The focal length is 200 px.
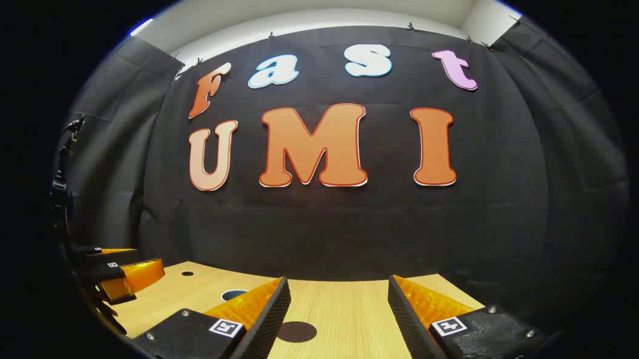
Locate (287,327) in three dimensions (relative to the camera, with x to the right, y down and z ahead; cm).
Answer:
(-8.0, 35.8, 30.5)

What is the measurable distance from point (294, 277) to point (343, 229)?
27.3 centimetres

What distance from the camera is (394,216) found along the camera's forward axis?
1.805 feet

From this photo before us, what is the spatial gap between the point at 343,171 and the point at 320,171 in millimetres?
72

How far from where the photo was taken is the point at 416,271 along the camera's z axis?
52.6 centimetres

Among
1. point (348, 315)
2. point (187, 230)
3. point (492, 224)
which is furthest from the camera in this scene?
point (187, 230)

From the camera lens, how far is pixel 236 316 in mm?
73

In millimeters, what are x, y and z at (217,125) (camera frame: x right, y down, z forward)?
(-439, -267, 726)

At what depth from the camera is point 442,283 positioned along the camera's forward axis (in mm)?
443

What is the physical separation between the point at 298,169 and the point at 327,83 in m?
0.369

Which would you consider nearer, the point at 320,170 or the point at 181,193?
the point at 320,170

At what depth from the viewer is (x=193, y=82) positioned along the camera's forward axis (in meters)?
0.834

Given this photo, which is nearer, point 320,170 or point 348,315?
point 348,315

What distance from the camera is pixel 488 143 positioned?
0.488 meters

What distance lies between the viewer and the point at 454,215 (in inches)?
19.94

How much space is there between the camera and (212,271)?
0.596m

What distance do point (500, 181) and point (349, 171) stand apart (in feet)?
1.815
